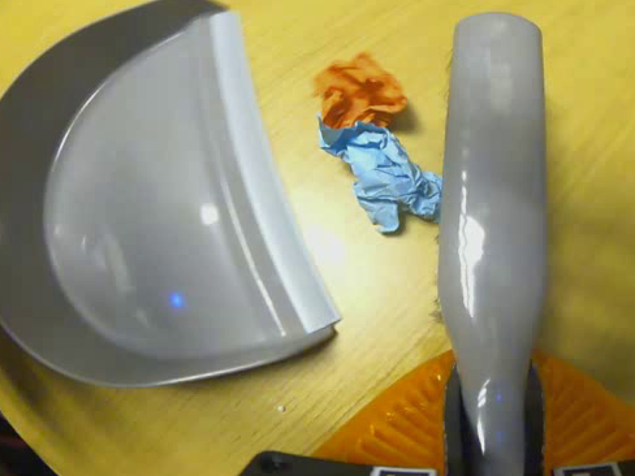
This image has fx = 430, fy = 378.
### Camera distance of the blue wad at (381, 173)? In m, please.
About 0.151 metres.

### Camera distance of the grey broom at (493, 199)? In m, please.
About 0.107 metres.

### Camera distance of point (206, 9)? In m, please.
About 0.204 metres.

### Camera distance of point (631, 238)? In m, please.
About 0.132 metres.

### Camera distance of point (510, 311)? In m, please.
About 0.101 metres.

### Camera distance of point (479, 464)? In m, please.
About 0.091 metres.

